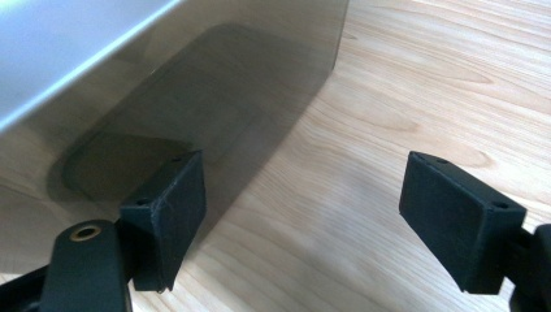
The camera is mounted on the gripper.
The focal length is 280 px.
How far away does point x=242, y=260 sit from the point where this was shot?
approx. 142 mm
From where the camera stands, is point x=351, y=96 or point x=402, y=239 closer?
point x=402, y=239
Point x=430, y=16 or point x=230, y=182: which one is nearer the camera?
point x=230, y=182
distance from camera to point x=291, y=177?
approx. 164 mm
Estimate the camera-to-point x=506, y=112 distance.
approx. 173 mm
